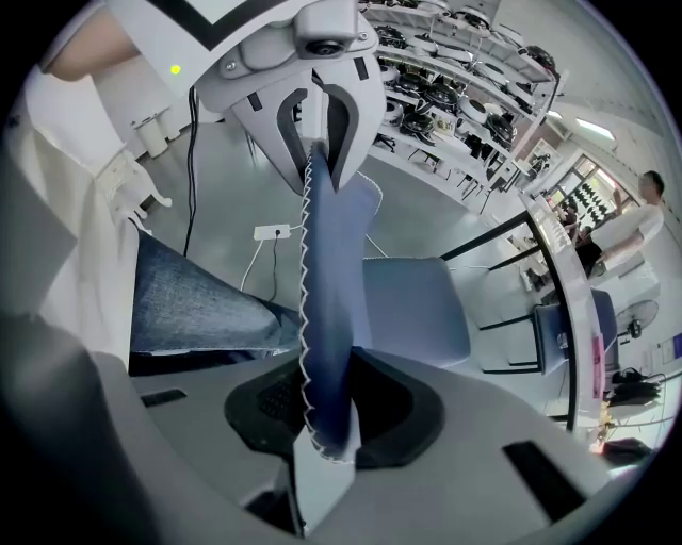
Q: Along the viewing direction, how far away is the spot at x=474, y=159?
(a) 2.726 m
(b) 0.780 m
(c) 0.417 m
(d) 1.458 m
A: d
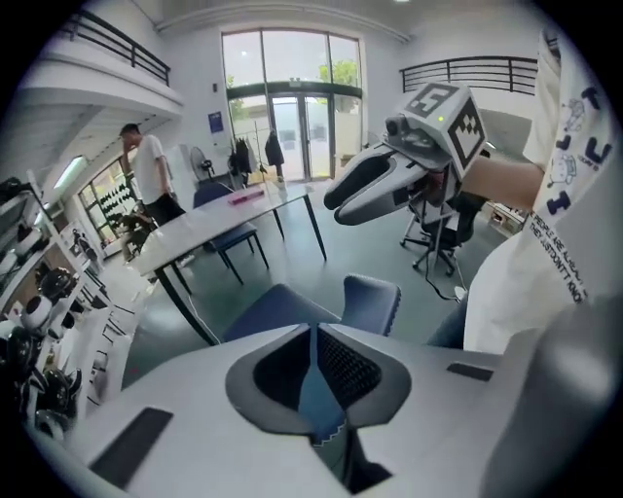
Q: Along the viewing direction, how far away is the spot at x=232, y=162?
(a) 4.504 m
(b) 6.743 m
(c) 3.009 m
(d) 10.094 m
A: c
